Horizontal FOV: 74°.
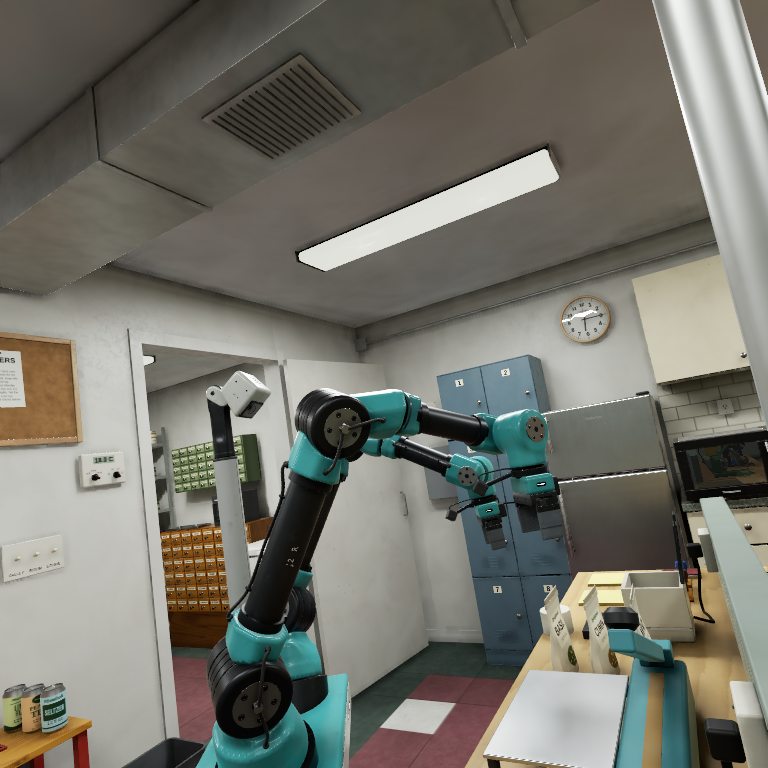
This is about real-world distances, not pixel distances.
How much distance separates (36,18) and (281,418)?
89.72 inches

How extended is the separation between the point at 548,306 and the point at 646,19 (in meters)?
2.067

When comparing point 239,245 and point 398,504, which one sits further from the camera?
point 398,504

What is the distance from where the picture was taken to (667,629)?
105.6cm

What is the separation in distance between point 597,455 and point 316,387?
1700mm

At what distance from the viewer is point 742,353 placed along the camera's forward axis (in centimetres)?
254.7

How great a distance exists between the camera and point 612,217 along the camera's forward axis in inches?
107.27

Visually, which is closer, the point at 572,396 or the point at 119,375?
the point at 119,375

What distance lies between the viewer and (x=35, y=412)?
191.0 centimetres

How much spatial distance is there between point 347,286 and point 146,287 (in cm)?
113.9

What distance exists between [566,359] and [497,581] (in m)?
1.460

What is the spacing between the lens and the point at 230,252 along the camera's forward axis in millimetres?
2399

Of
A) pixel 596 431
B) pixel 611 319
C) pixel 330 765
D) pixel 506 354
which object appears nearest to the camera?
pixel 330 765

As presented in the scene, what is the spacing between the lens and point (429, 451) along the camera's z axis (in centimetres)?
136.2

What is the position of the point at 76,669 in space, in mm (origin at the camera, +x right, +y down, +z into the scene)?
(-1121, 1041, 1860)

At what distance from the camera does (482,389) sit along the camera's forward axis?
3216mm

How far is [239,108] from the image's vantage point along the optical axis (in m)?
1.182

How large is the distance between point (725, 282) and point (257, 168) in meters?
2.420

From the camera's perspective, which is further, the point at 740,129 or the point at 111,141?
the point at 111,141

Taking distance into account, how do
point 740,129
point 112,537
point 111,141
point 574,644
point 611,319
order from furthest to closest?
point 611,319 > point 112,537 > point 111,141 > point 574,644 > point 740,129

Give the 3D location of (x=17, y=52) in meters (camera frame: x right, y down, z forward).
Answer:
(-0.852, -0.771, 1.187)

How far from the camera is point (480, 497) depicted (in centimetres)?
135.6

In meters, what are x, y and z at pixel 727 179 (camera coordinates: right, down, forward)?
(0.132, -0.079, 0.196)
